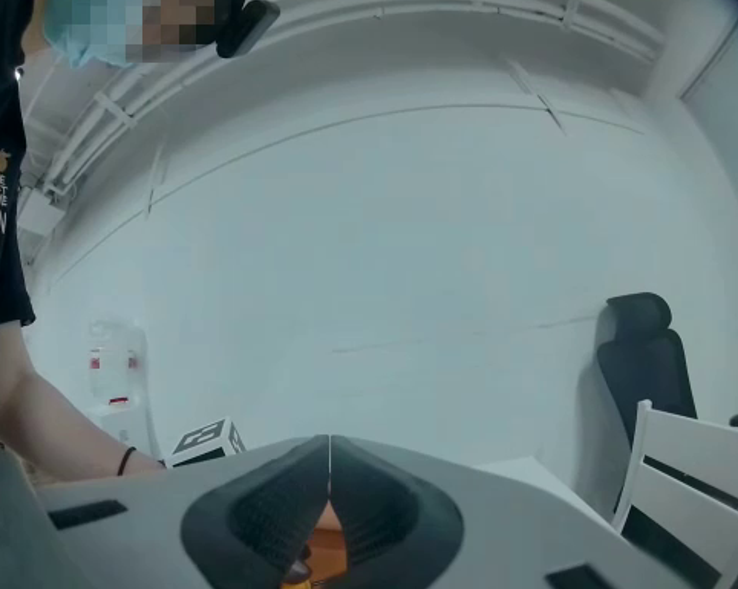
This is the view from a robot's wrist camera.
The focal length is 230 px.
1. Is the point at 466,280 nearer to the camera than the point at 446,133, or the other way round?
point at 466,280
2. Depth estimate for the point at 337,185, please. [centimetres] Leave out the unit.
91.0
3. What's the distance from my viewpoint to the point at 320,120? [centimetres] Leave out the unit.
102.3
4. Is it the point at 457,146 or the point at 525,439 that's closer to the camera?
point at 525,439
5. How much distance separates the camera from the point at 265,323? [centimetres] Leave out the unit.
81.4
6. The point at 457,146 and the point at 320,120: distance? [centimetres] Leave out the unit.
66.7
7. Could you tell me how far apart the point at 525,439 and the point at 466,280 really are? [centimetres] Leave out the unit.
57.9
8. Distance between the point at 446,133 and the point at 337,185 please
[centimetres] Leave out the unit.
53.7
